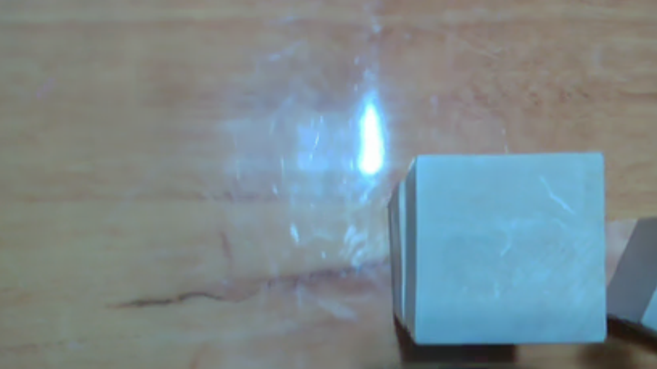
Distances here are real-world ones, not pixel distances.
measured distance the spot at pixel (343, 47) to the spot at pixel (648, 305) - 21 cm
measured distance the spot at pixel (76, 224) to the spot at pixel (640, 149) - 31 cm
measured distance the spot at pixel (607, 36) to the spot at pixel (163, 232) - 27 cm
